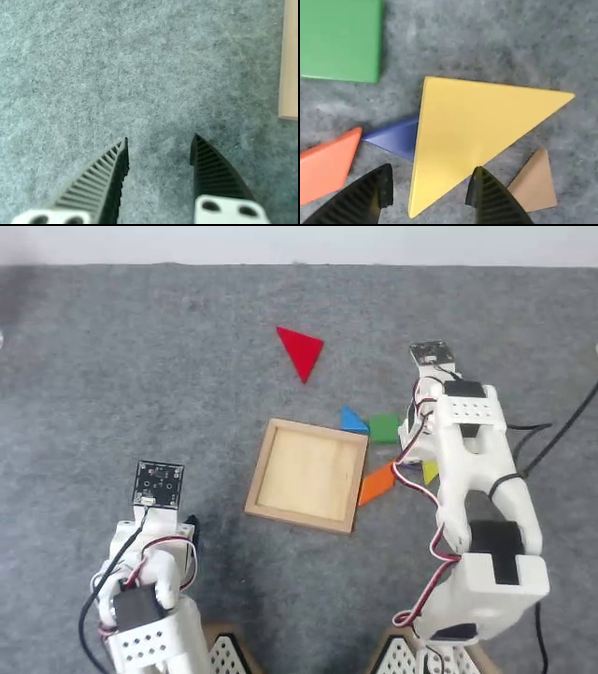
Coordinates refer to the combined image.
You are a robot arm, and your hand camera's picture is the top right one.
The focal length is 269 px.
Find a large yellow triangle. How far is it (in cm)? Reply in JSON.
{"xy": [472, 126], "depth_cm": 13.0}
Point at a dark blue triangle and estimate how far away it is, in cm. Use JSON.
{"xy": [394, 137], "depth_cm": 13.7}
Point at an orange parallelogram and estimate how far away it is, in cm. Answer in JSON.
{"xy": [311, 172], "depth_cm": 14.1}
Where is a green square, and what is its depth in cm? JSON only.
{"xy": [338, 36], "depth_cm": 11.6}
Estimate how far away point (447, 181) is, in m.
0.14
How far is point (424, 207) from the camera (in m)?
0.15
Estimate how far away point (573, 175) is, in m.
0.15
